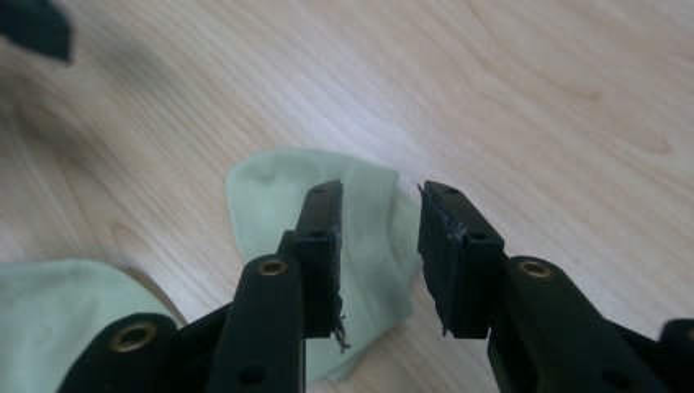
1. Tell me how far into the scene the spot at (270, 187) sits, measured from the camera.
16.7 centimetres.
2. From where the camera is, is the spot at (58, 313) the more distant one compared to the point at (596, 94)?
No.
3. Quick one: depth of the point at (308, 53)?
19.4 centimetres.
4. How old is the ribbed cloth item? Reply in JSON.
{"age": null, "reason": "can't tell from the photo"}
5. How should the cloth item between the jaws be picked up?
Pinch a fold of the fabric gently and lift it slowly so it doesn't slip or snag.
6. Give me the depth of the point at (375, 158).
17.4 centimetres.
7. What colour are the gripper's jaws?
Black
